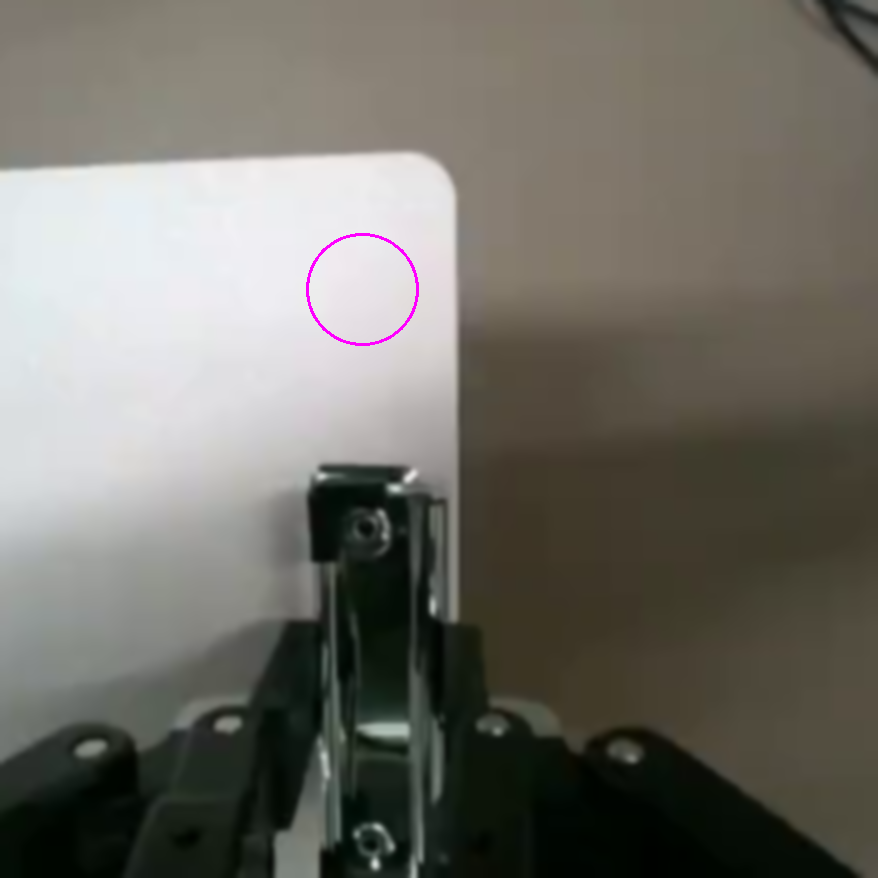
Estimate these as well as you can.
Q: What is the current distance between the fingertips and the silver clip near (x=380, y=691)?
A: 13 mm
